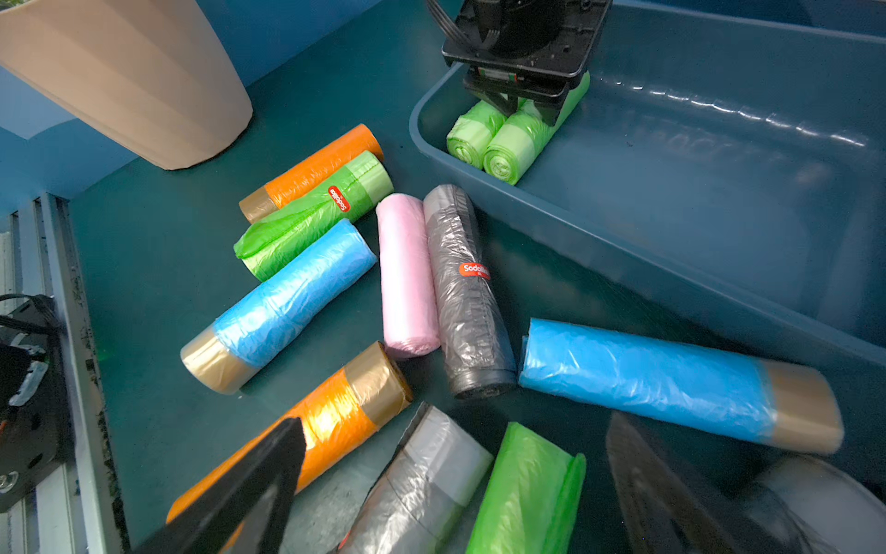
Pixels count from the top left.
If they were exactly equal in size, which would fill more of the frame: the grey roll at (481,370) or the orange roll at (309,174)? the grey roll
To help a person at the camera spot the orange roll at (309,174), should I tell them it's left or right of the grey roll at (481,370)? left
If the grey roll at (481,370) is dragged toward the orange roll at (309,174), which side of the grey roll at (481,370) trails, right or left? right
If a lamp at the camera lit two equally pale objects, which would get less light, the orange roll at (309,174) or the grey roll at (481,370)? the orange roll
